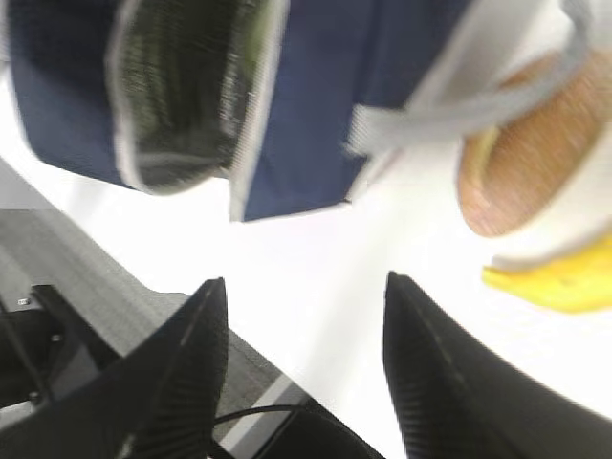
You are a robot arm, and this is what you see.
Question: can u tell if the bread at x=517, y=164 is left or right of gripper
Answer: right

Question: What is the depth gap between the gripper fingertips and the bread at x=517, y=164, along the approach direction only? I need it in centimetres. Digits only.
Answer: 13.3

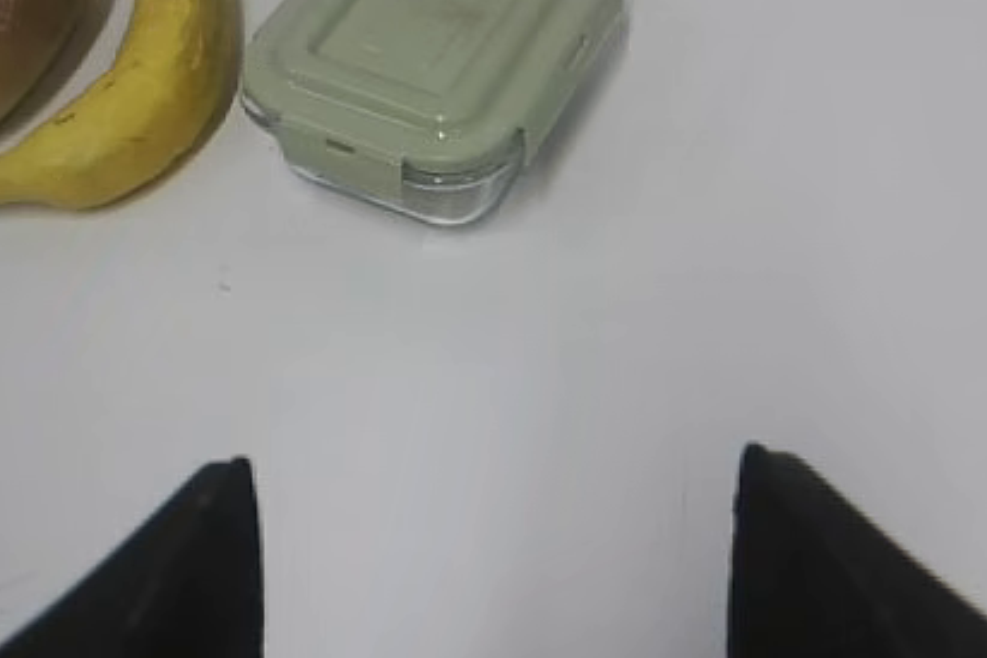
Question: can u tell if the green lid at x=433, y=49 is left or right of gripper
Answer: left

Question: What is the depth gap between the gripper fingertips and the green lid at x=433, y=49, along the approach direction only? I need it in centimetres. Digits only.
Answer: 30.4

